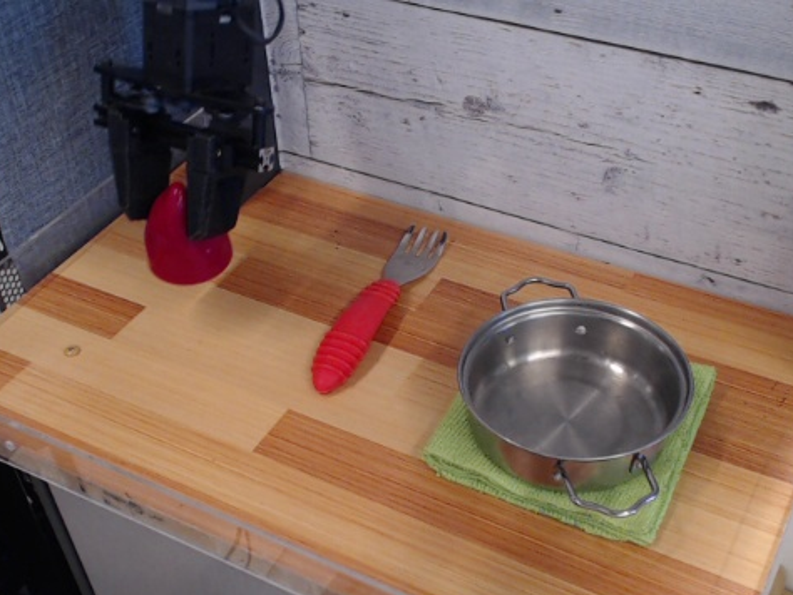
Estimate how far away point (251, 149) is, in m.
0.443
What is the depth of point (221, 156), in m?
0.448
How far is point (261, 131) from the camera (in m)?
0.442
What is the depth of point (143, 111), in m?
0.475
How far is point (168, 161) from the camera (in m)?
0.494
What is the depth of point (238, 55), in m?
0.464
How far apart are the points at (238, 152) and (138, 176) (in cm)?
6.2
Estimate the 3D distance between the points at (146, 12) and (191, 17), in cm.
2.5
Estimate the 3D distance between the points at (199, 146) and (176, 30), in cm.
4.9
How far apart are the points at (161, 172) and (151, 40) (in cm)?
6.7
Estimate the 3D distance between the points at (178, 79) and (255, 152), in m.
0.047
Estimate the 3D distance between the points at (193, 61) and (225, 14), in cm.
2.7
